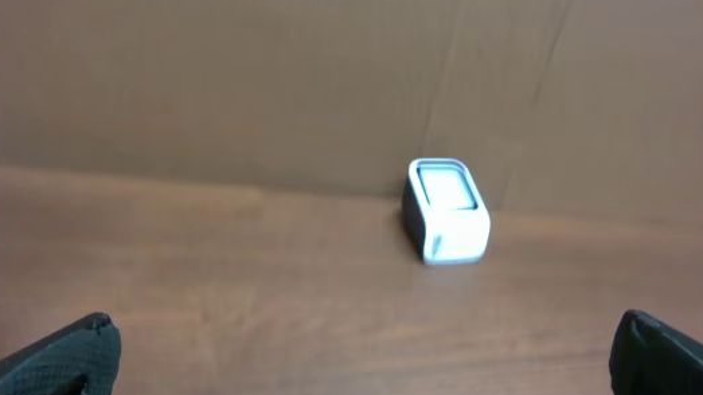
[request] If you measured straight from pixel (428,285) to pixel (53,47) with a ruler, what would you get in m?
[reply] Best guess: 0.592 meters.
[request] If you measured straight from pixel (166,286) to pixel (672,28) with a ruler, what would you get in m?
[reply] Best guess: 0.706 meters.
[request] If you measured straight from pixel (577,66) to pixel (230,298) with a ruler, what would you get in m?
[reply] Best guess: 0.538 meters.
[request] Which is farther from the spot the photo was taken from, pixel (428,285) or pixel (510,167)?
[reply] Pixel (510,167) is the farther one.
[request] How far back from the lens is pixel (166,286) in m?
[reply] I'd estimate 0.473 meters.
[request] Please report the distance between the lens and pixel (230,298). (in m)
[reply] 0.471 meters from the camera.
